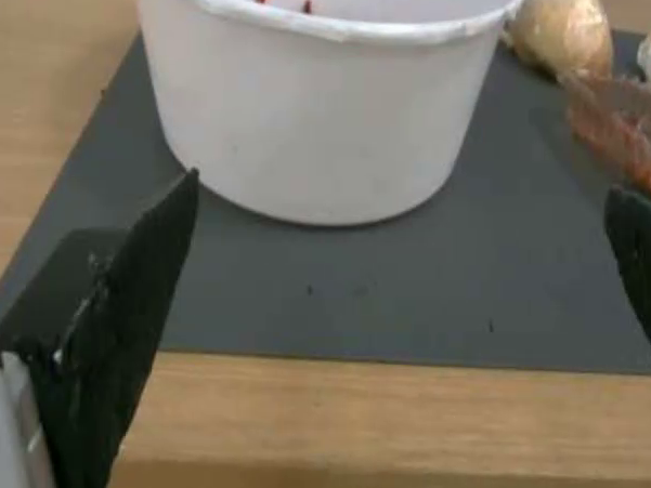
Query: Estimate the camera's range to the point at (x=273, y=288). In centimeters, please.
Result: ~24.3 cm
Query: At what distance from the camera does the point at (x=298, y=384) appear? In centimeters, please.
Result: ~21.3 cm
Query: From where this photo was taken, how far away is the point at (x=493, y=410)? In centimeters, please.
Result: ~21.4 cm
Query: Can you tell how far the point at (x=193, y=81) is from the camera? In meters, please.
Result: ~0.238 m
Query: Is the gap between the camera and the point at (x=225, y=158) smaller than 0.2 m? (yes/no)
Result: no
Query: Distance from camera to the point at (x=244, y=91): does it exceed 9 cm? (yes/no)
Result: yes
